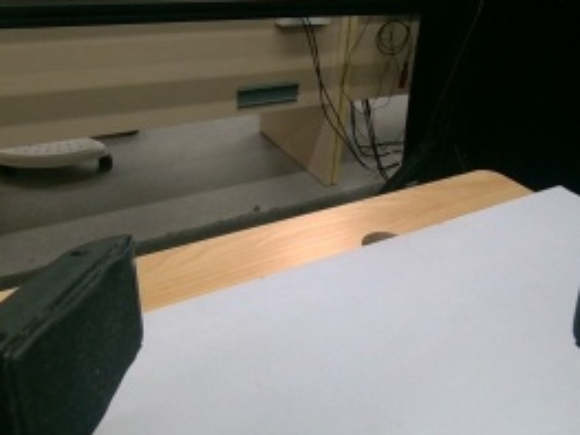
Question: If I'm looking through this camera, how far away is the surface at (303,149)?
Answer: approx. 1942 millimeters

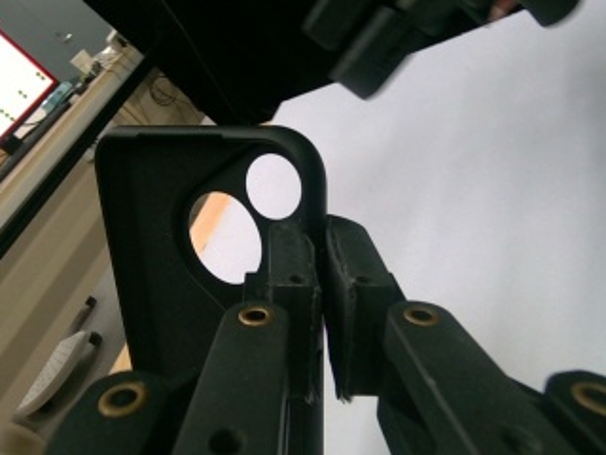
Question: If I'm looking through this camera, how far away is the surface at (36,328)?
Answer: approx. 1265 millimeters

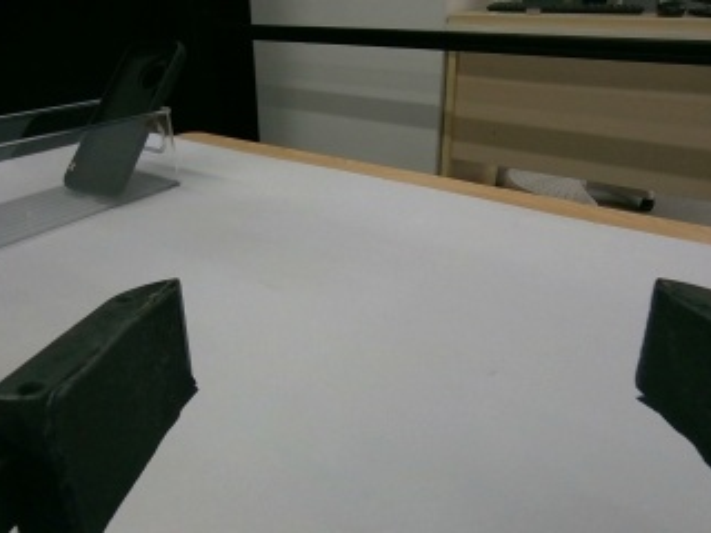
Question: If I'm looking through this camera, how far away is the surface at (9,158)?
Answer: approx. 353 millimeters

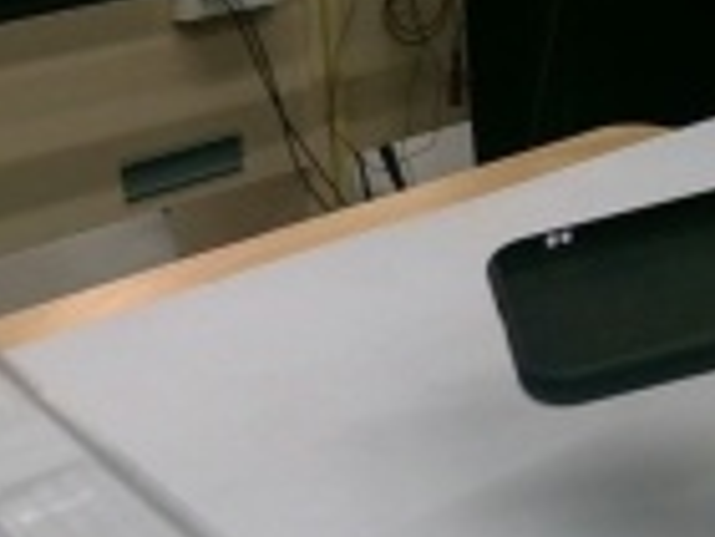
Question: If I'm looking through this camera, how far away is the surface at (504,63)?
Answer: approx. 1676 millimeters

